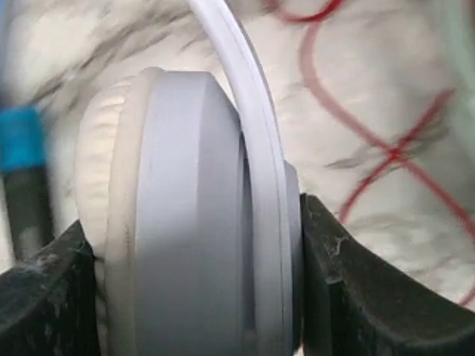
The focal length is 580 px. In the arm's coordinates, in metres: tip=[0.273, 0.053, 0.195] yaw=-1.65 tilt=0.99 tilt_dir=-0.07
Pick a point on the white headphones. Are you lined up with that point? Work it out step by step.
White headphones: pixel (184, 180)
Spot straight below the gripper: (220, 209)
Error right in the picture ≈ -0.003 m
Error up in the picture ≈ 0.006 m
Picture right, in the arm's axes = (cos(yaw), sin(yaw)) = (cos(-1.65), sin(-1.65)) = (-0.079, -0.997)
Picture up, in the arm's axes = (-sin(yaw), cos(yaw)) = (0.997, -0.079)
Move = error right × picture right + error up × picture up = -0.003 × (-0.079, -0.997) + 0.006 × (0.997, -0.079) = (0.006, 0.003) m
Goal = tip + move = (0.273, 0.053) + (0.006, 0.003) = (0.279, 0.056) m
Distance to move = √(0.006² + 0.003²) = 0.007 m
Lined up (within 0.02 m)? 0.007 < 0.02, so yes
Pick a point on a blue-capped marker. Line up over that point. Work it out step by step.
Blue-capped marker: pixel (20, 129)
Spot straight below the gripper: (220, 209)
Error right in the picture ≈ -0.123 m
Error up in the picture ≈ 0.043 m
Picture right, in the arm's axes = (cos(yaw), sin(yaw)) = (cos(-1.65), sin(-1.65)) = (-0.079, -0.997)
Picture up, in the arm's axes = (-sin(yaw), cos(yaw)) = (0.997, -0.079)
Move = error right × picture right + error up × picture up = -0.123 × (-0.079, -0.997) + 0.043 × (0.997, -0.079) = (0.053, 0.119) m
Goal = tip + move = (0.273, 0.053) + (0.053, 0.119) = (0.326, 0.172) m
Distance to move = √(0.053² + 0.119²) = 0.130 m
Lined up before moving (within 0.02 m)? 0.130 ≥ 0.02, so no
